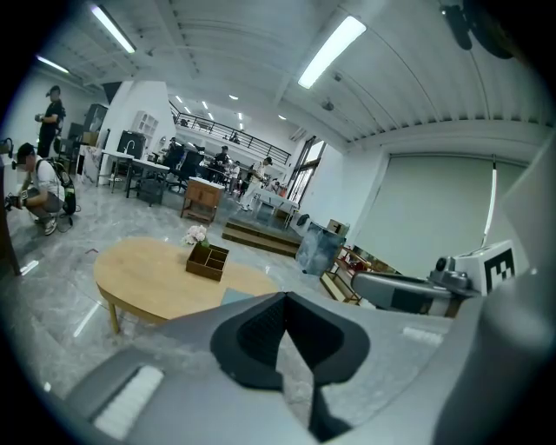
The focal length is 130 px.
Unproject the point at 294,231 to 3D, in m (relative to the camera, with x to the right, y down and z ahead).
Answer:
(0.344, 0.130, 3.385)

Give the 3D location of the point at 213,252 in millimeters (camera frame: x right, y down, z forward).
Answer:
(-374, 143, 672)

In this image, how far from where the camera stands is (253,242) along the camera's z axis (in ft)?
7.274

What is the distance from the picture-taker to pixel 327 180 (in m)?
3.050

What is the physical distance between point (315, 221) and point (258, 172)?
76.05 inches

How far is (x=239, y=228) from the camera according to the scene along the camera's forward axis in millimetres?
2369

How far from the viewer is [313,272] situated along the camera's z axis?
80.51 inches

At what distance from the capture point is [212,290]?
546 mm

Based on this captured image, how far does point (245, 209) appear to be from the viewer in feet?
11.598

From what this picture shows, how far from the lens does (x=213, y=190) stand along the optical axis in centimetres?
206.5

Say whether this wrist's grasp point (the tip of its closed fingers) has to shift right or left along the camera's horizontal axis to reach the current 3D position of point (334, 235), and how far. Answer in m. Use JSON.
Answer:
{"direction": "right", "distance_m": 0.805}

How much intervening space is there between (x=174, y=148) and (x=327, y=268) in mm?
4405

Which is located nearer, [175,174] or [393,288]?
[393,288]

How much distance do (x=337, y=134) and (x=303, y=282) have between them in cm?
304.6

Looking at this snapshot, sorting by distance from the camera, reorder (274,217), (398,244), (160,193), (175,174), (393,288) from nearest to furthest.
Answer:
(393,288)
(398,244)
(160,193)
(175,174)
(274,217)

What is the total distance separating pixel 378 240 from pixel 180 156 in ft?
14.576

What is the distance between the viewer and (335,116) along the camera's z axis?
190.3 centimetres

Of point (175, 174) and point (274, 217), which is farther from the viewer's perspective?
point (274, 217)

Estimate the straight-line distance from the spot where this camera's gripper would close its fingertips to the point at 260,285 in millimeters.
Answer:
704

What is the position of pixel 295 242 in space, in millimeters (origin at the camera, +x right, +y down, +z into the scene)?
(316, 345, 2741)

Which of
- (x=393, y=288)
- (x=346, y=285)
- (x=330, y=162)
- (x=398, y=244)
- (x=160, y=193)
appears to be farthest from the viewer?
(x=330, y=162)

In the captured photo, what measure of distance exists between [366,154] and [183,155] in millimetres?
4077

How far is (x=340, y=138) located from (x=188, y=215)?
356.4 centimetres

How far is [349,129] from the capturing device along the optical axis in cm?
205.0

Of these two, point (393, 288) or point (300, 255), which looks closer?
point (393, 288)

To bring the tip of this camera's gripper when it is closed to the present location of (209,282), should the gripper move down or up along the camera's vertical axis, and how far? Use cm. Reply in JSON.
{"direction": "down", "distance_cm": 23.0}

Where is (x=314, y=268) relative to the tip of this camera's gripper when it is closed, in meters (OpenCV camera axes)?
(0.543, 0.633, 1.920)
